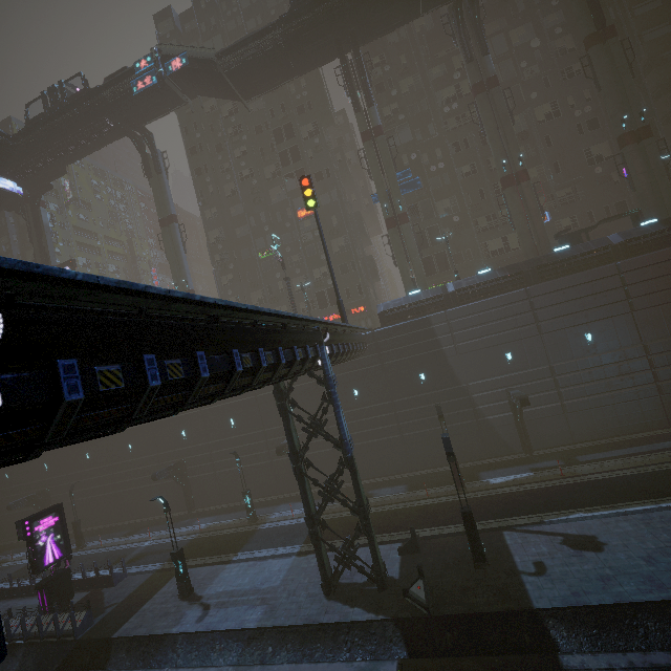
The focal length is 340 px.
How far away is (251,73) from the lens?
3139cm

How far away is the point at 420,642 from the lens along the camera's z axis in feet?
41.0

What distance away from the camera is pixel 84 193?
63.9m

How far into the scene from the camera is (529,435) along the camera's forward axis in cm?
2527

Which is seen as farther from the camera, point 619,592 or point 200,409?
point 200,409

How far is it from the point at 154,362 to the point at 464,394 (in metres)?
24.8

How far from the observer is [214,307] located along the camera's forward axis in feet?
23.9

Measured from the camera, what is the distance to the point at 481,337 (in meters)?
26.2

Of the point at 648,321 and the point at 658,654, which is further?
the point at 648,321

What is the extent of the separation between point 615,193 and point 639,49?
14124 millimetres

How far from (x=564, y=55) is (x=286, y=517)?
5139 cm

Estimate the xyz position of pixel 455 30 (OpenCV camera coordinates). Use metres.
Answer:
(11.05, -28.03, 30.88)

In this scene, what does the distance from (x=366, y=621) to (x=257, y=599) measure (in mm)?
6126

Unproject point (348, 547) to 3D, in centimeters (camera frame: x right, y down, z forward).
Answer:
(59, 958, 1514)

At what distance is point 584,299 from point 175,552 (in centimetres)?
3096

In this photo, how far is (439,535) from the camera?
17750mm

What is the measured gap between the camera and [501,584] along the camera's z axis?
1340 cm

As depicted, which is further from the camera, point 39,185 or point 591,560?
point 39,185

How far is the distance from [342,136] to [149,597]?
182ft

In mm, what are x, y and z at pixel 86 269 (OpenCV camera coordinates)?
(-44438, -11694, 59875)

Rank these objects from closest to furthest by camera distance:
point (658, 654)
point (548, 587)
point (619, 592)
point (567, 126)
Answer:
point (658, 654), point (619, 592), point (548, 587), point (567, 126)

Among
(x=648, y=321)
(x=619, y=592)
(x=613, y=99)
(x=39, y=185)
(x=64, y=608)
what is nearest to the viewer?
(x=619, y=592)

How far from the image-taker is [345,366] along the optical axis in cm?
2862
